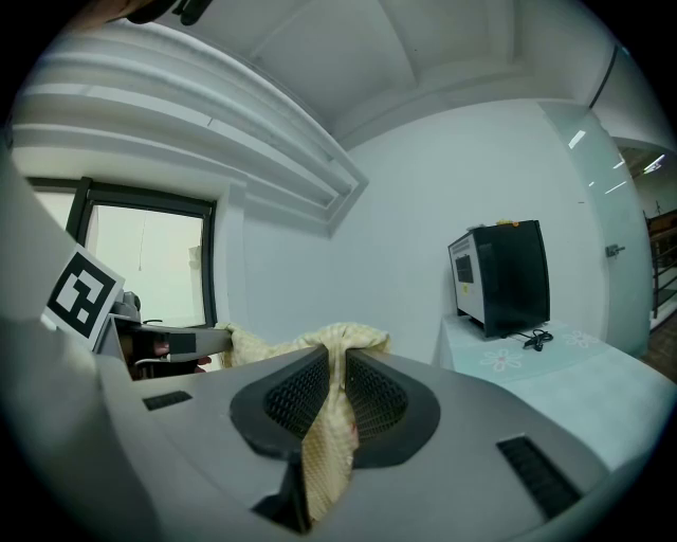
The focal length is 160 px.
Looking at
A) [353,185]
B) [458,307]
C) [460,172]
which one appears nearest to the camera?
[458,307]

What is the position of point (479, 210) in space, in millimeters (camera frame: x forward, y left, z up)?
(891, -1040, 445)

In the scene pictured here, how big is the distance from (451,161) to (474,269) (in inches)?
39.70

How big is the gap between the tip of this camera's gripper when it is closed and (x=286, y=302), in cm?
106.5

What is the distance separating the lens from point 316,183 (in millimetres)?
1390

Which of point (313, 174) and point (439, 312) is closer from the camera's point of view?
point (439, 312)

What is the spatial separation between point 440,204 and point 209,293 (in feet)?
5.786

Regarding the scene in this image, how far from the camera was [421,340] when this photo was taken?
1132 millimetres

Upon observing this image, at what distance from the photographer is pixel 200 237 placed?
88.9cm

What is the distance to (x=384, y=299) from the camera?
4.344ft

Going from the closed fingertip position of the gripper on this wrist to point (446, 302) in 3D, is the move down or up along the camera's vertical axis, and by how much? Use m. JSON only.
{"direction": "down", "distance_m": 0.179}

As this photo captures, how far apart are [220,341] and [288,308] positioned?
39.03 inches

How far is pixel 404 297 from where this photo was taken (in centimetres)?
122.8

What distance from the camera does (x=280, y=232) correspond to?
1.158 m

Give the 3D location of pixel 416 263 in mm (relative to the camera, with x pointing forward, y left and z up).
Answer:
(1177, -622, 63)

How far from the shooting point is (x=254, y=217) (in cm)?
98.2

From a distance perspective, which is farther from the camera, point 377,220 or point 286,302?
point 377,220

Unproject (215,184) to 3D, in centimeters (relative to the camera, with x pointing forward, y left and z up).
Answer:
(78.9, 77.0, 54.6)

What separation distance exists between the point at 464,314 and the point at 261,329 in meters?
1.280

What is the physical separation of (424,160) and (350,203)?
79.4 centimetres

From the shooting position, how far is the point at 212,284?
88.0 centimetres

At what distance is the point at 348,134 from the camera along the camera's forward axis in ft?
5.172

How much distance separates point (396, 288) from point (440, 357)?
65.8 cm

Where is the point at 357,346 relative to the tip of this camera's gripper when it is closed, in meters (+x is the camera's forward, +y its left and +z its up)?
(-0.005, -0.020, 0.002)

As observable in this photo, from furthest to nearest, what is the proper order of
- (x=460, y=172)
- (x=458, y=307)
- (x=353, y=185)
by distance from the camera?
(x=353, y=185) > (x=460, y=172) > (x=458, y=307)

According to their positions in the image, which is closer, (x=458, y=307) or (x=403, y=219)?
(x=458, y=307)

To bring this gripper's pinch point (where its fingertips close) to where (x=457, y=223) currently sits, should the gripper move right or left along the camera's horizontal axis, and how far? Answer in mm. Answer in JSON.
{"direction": "right", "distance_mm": 899}
